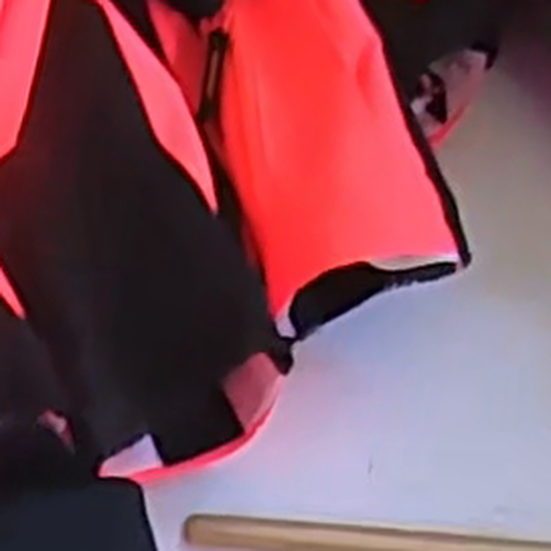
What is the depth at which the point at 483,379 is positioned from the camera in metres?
0.60

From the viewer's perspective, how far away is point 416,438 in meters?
0.58

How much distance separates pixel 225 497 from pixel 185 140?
0.506 feet

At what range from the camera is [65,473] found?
1.626 ft

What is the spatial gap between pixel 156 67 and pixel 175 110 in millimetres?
21

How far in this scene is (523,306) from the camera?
2.059 feet

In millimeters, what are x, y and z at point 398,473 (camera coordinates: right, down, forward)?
(52, 84, 566)

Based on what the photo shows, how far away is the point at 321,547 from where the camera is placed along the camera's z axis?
0.54m

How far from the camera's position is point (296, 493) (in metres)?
0.55

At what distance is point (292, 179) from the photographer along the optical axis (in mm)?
573

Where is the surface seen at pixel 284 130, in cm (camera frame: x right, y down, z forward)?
(0.4, -6.2, 58.5)

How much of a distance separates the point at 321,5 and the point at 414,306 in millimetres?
141

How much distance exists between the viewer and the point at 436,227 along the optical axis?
0.57 metres

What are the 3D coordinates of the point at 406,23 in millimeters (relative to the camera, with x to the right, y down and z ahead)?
(62, -121, 663)

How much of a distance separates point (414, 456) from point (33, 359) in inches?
6.66

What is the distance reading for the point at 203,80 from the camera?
623 millimetres

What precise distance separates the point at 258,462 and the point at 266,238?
0.10m
